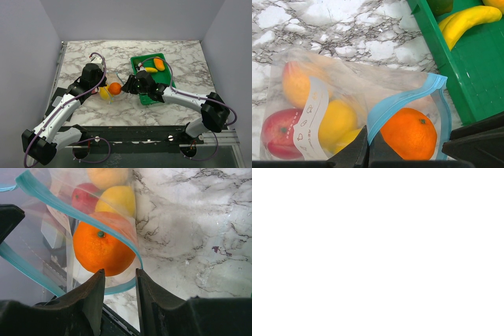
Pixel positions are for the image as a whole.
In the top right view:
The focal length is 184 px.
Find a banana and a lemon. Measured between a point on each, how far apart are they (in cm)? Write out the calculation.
Banana: at (467, 20), depth ≈ 32.3 cm
Lemon: at (337, 123), depth ≈ 27.0 cm
Gap in the image plane ≈ 28.1 cm
Depth gap = 32.3 - 27.0 = 5.3 cm
Total distance = √(gap in the image plane² + depth gap²) = √(28.1² + 5.3²) = 28.6 cm
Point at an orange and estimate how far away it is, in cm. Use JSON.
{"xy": [408, 133], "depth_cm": 19.9}
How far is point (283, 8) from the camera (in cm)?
34.0
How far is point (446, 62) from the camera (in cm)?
32.7
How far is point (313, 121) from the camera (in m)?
0.264
